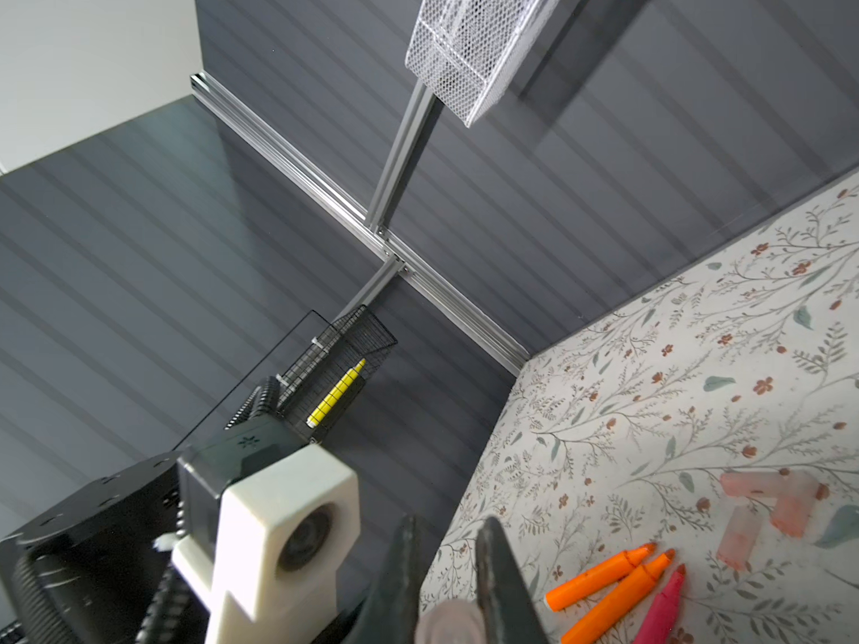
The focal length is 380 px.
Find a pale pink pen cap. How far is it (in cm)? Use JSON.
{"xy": [449, 639], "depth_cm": 5.9}
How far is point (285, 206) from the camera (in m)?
0.826
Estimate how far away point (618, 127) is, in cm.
51.0
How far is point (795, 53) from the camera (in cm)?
38.9
